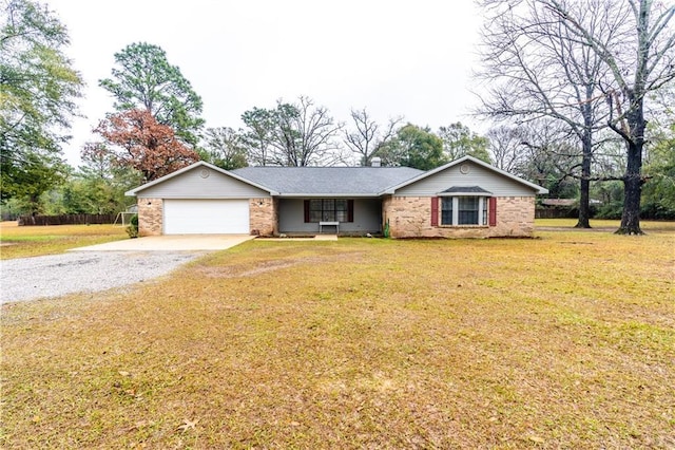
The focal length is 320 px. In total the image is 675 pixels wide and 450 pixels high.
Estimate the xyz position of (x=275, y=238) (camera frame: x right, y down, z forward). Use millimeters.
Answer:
(-2852, 609, 14594)

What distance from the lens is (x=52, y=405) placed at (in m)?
2.31

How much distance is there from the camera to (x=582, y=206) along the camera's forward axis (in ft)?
66.5

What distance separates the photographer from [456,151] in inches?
1556

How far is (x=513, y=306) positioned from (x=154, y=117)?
2852cm

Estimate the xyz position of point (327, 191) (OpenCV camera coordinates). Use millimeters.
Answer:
(-500, -1657, 15742)

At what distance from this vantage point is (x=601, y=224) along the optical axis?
23.2m

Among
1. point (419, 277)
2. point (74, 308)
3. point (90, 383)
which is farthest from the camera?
point (419, 277)

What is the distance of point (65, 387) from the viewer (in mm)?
2551

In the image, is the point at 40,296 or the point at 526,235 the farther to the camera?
the point at 526,235

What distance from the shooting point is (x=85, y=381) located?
2625 mm

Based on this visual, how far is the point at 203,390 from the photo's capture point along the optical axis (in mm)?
2496

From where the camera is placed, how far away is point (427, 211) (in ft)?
45.5

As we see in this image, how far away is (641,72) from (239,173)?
60.5 ft

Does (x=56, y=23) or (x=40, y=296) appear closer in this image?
(x=40, y=296)

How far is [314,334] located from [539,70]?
1622cm

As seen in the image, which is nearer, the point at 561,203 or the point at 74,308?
the point at 74,308

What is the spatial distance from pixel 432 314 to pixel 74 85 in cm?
1862

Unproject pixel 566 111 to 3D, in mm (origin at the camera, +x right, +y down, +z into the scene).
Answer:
(10542, -5210, 14508)

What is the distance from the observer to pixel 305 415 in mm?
2180

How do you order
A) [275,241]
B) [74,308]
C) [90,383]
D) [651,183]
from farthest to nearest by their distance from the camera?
[651,183] → [275,241] → [74,308] → [90,383]

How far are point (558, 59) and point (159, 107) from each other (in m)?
28.5

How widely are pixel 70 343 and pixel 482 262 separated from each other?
7965mm
